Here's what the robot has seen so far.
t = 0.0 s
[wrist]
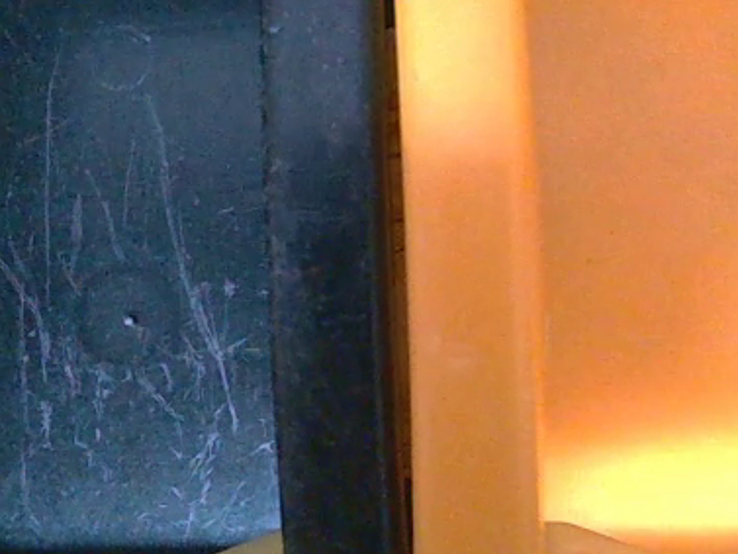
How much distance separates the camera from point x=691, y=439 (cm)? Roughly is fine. 12cm
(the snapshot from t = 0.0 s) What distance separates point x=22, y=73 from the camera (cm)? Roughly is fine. 14cm
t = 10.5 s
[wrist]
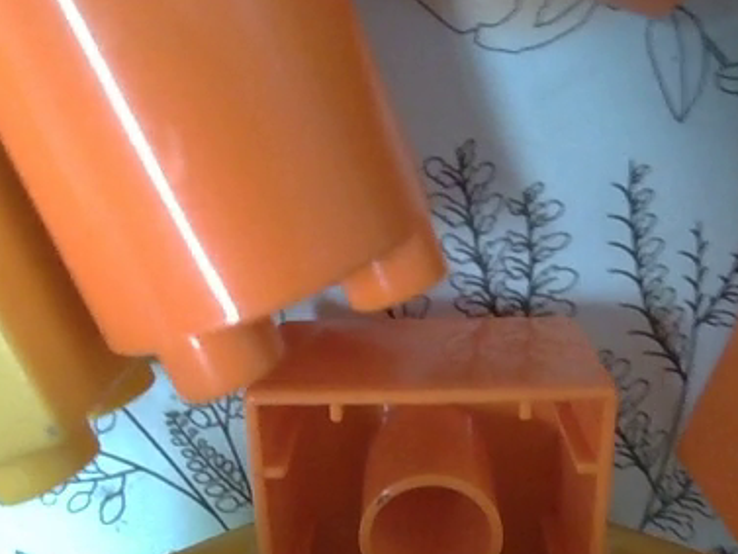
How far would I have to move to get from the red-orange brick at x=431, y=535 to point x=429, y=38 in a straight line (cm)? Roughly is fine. 5cm
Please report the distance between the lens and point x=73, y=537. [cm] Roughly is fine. 10cm
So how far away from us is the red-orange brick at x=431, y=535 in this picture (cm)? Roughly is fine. 7cm
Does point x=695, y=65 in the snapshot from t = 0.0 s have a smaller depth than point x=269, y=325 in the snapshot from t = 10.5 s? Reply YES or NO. NO
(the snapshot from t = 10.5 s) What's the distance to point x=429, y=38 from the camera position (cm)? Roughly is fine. 8cm
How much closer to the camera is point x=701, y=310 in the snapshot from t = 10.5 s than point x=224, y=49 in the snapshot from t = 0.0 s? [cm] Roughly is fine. 5cm
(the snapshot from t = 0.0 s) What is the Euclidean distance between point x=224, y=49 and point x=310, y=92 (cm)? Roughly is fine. 8cm
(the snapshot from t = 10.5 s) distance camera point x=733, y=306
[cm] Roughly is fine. 9cm
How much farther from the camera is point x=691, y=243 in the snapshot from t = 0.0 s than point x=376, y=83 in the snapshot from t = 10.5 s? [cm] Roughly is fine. 6cm
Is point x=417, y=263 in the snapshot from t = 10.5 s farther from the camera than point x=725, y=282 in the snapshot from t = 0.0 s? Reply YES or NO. NO
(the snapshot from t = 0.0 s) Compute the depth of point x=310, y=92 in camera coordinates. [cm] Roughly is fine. 6cm
